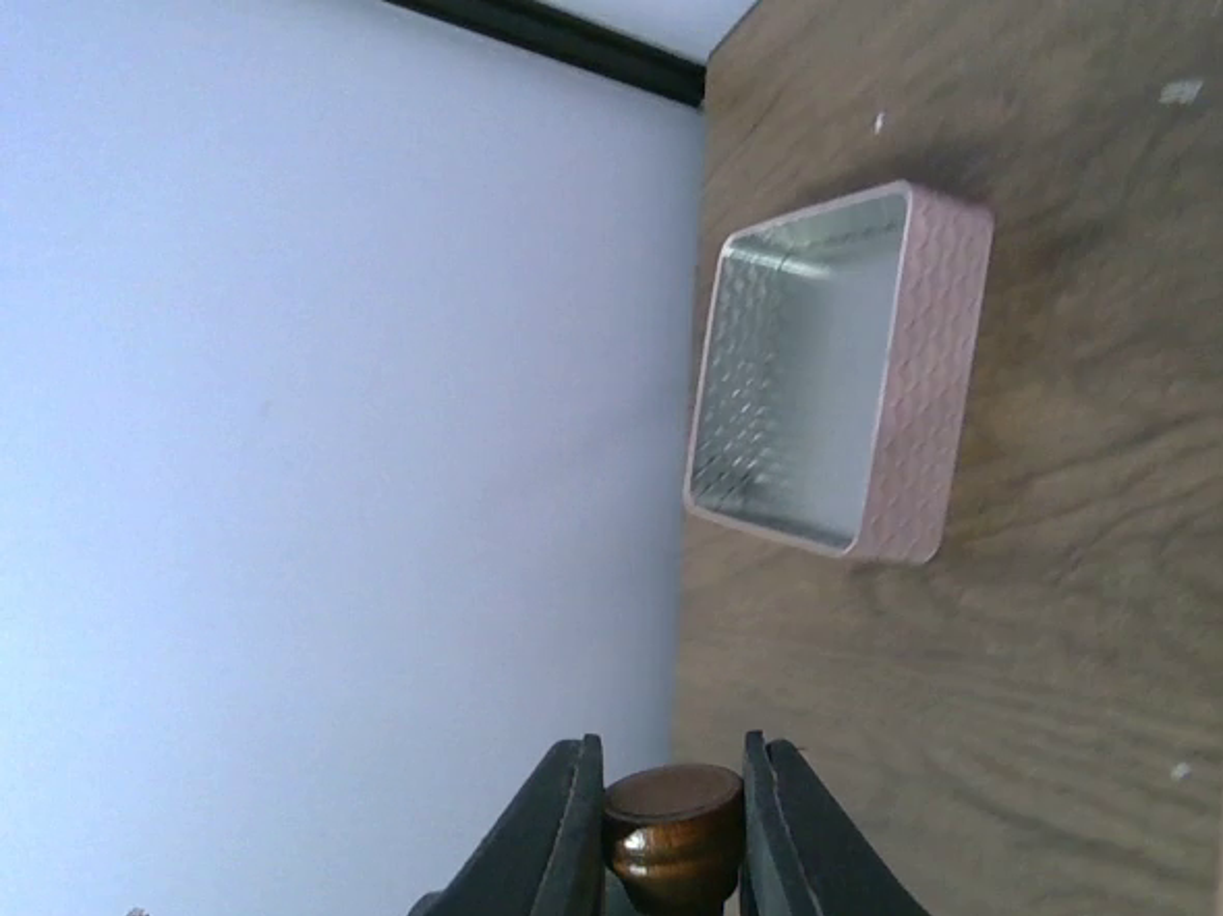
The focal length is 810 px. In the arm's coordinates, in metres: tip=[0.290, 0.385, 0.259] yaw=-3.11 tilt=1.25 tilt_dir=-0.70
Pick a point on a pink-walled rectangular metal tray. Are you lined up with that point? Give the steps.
Pink-walled rectangular metal tray: at (844, 309)
Where the gripper would land if lowered vertically: (672, 789)
Error right in the image ≈ -0.261 m (as if seen from straight overhead; perspective puts the point's pixel right of the landing spot)
Error up in the image ≈ 0.234 m
Image right, in the arm's axes = (cos(yaw), sin(yaw)) = (cos(-3.11), sin(-3.11)) = (-1.000, -0.032)
Image up, in the arm's axes = (-sin(yaw), cos(yaw)) = (0.032, -1.000)
Move = error right × image right + error up × image up = -0.261 × (-1.000, -0.032) + 0.234 × (0.032, -1.000) = (0.268, -0.226) m
Target = tip + move = (0.290, 0.385) + (0.268, -0.226) = (0.558, 0.159) m
Distance to move = √(0.268² + (-0.226)²) = 0.351 m
Lined up (within 0.02 m)? 0.351 ≥ 0.02, so no
